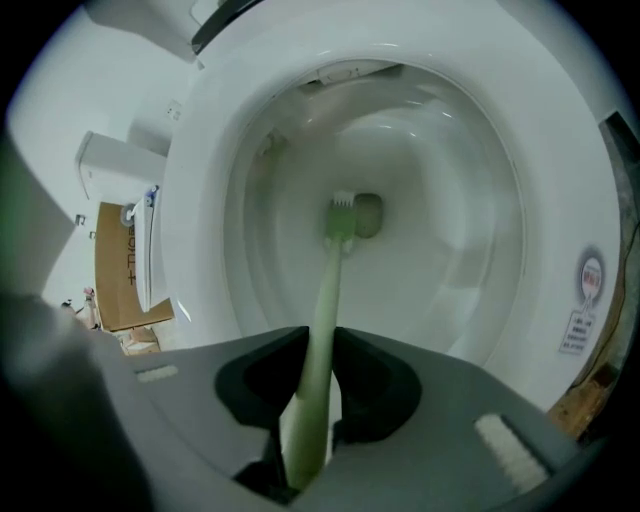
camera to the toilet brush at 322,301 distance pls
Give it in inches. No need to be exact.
5 in

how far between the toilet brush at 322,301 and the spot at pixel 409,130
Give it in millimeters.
275 mm

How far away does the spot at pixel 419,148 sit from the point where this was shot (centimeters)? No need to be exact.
19 cm

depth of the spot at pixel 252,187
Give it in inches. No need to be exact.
8 in

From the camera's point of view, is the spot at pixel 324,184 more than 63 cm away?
no

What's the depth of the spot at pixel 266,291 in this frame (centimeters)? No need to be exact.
20 cm

